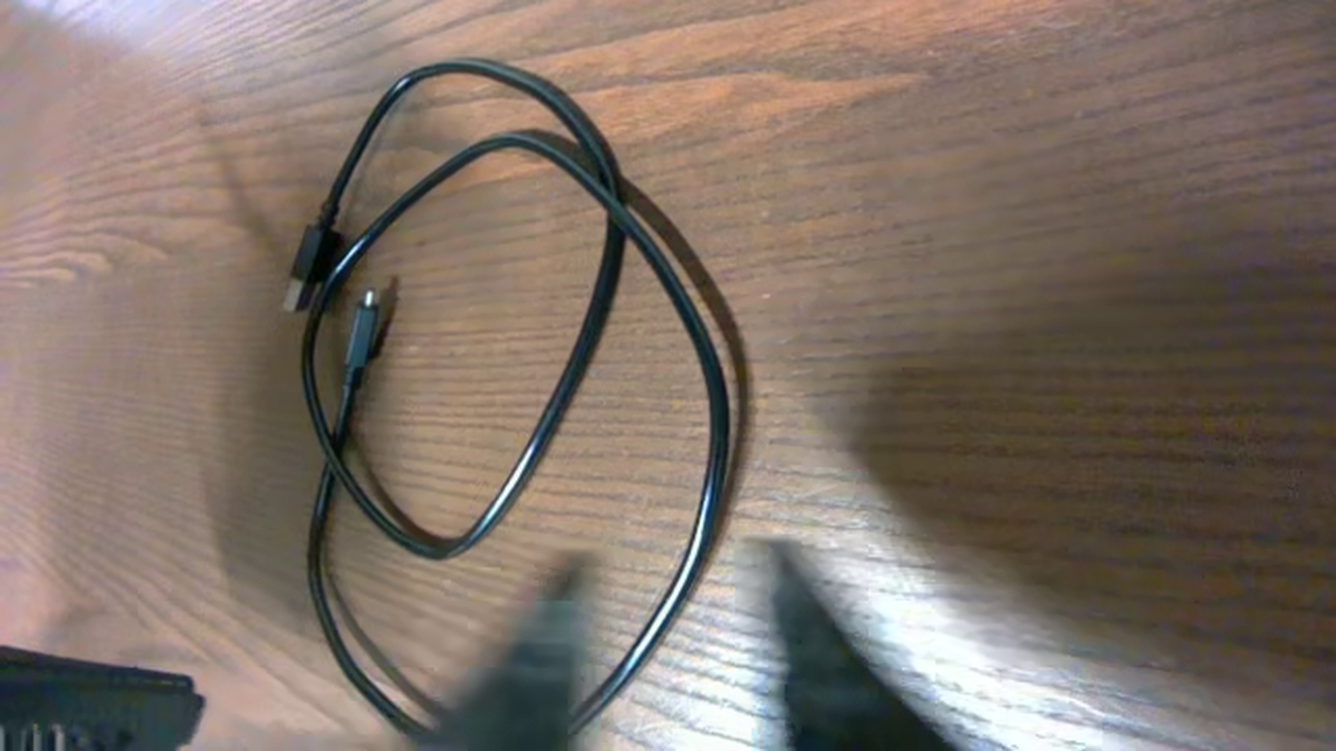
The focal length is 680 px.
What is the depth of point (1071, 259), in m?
0.122
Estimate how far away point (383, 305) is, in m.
0.238
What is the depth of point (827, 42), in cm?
15.5
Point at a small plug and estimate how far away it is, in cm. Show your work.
Position in the image: (322, 240)
Opposite edges: (297, 309), (327, 226)
Apparent size = √((327 − 297)² + (309 − 226)²) = 88 px
Physical size ≈ 3.4 cm
Distance = focal length × physical size / apparent size = 680 × 3.4 / 88 = 26.3 cm
